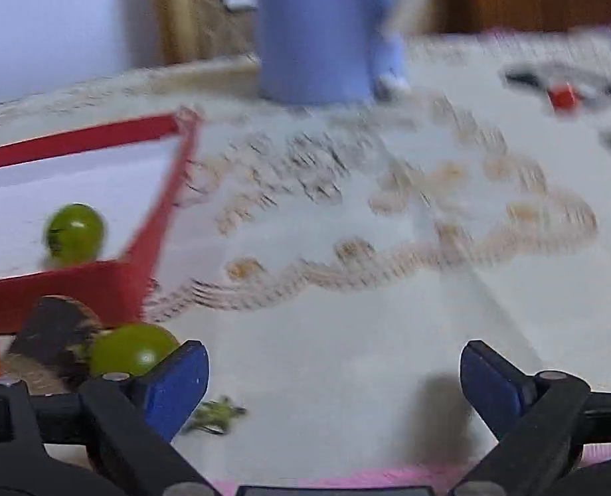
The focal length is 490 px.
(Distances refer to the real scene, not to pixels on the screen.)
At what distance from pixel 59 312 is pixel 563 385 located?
167 millimetres

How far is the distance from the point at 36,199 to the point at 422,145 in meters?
0.281

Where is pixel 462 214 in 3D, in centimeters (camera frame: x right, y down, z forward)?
(8.3, -1.7, 25.4)

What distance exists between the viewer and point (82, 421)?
8.5 cm

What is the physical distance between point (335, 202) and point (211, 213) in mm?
72

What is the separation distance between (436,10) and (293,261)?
974 mm

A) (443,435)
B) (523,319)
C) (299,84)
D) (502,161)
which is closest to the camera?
(443,435)

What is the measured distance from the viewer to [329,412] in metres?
0.160

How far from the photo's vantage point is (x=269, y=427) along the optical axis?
156mm

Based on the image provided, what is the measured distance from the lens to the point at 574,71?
1.593ft

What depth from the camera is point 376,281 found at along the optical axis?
0.707 feet

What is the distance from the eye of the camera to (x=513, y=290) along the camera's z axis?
199 mm

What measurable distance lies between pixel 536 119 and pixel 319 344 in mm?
289

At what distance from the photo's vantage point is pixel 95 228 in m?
0.238

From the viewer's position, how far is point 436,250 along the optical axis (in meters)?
0.230

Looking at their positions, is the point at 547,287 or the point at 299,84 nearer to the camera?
the point at 547,287

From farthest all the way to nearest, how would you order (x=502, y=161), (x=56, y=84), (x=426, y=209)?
(x=56, y=84) > (x=502, y=161) > (x=426, y=209)

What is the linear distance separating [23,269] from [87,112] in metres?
0.326

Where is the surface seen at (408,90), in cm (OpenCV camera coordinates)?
(9.2, -14.2, 42.7)

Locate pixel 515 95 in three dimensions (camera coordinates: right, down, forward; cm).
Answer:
(19.4, -14.2, 41.8)

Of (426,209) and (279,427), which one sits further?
(426,209)

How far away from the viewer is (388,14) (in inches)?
14.77

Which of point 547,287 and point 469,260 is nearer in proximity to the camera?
point 547,287
